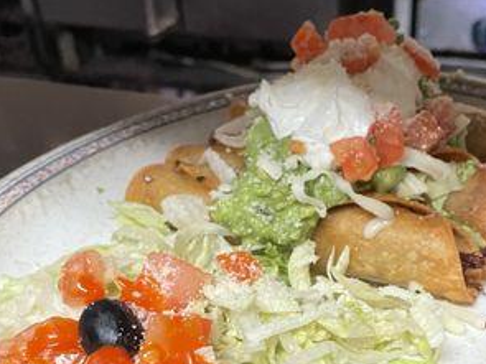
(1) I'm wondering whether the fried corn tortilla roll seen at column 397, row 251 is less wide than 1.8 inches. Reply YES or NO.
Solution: YES
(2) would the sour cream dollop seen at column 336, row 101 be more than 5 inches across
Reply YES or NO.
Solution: NO
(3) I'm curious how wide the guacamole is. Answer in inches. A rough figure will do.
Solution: 2
